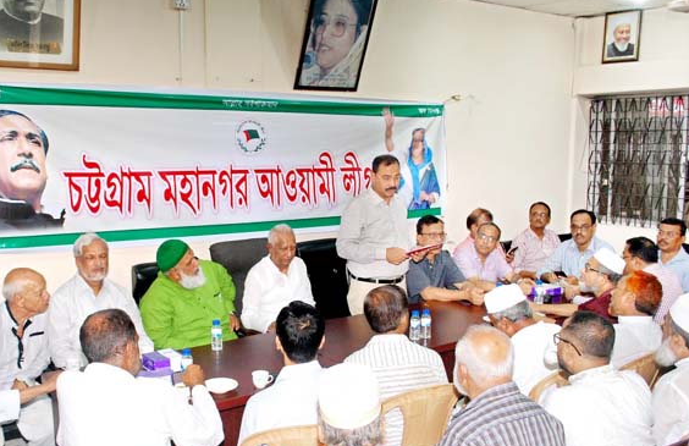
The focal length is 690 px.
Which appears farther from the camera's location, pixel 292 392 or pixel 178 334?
pixel 178 334

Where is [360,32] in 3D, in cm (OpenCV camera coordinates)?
(13, -147, 538)

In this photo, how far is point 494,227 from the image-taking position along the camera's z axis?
489 centimetres

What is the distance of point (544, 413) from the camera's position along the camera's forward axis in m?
1.99

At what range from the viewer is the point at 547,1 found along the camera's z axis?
645 cm

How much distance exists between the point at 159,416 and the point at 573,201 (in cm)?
634

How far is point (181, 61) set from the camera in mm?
4753

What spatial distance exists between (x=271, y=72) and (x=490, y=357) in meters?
3.61

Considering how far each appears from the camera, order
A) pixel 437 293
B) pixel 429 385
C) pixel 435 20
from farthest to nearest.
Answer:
pixel 435 20, pixel 437 293, pixel 429 385

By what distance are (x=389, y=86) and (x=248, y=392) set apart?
149 inches

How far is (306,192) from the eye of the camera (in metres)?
5.50

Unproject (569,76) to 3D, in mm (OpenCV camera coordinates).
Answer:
(2376, -1547, 7432)

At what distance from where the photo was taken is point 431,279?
4693 mm

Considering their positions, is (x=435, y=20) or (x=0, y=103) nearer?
(x=0, y=103)

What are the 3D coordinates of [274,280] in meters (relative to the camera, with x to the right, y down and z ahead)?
(-0.42, 0.34, 4.11)

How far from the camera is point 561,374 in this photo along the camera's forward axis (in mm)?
2704

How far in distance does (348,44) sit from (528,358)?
10.5 ft

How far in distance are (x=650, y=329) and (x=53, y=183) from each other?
136 inches

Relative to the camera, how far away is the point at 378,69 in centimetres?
586

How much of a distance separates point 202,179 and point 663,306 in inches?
121

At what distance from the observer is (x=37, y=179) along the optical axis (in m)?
4.19

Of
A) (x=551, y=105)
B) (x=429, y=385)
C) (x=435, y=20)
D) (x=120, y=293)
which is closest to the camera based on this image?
(x=429, y=385)

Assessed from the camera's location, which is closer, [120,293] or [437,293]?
[120,293]
